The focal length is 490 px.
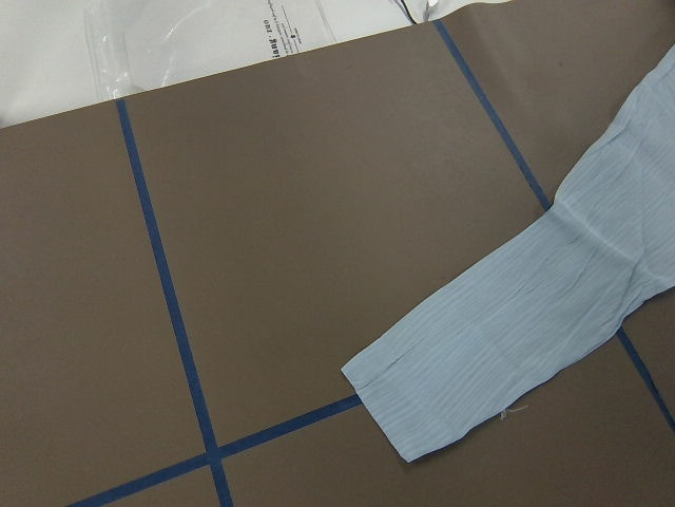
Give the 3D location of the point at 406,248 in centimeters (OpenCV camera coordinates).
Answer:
(7.1, -0.8, 50.5)

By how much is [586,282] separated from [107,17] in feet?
2.412

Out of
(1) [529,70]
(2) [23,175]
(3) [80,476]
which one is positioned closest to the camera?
(3) [80,476]

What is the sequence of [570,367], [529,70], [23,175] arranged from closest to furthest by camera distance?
[570,367] < [23,175] < [529,70]

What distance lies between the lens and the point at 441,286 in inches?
19.35

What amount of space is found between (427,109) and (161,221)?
323mm

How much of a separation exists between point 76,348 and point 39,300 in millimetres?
62

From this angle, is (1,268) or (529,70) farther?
(529,70)

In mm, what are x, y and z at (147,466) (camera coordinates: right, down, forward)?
(-162, 178, 416)

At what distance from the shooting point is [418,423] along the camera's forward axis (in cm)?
44.0

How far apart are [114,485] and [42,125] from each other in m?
0.383

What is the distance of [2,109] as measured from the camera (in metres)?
0.650

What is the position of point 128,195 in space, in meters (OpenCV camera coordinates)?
(-0.218, -0.063, 0.509)

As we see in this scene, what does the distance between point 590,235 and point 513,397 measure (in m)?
0.198

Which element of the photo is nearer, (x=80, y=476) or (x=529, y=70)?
(x=80, y=476)

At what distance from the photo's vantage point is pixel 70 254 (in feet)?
1.582

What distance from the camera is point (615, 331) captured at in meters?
0.484

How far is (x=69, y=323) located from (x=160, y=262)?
99 millimetres

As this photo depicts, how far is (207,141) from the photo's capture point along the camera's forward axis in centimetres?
53.9

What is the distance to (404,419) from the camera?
17.37 inches

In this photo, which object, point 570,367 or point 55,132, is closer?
point 570,367

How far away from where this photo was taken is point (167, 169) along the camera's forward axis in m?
0.523

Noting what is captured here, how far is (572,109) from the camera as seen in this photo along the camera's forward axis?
0.584 metres
